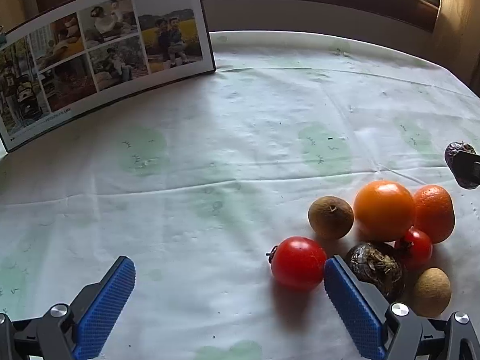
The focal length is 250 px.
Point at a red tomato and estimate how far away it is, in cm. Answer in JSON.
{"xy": [298, 260], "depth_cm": 11.0}
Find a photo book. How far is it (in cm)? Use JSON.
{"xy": [114, 44], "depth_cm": 22.4}
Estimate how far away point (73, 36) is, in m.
0.198
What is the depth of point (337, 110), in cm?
22.9
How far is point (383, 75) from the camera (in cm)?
29.6
